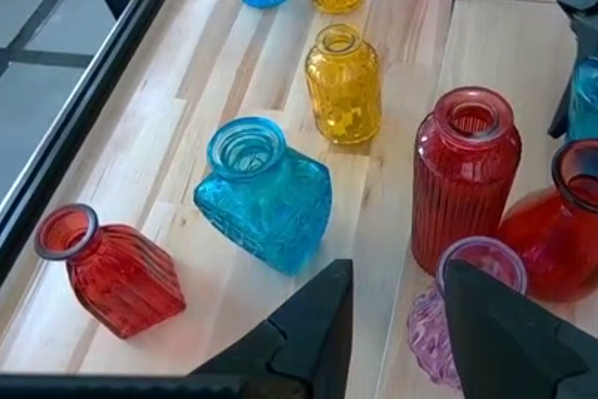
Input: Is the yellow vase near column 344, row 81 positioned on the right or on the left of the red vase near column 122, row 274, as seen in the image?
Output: right
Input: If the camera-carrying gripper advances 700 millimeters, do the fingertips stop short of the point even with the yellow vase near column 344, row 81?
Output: no
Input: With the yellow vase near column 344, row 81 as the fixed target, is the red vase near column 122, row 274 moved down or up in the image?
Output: up
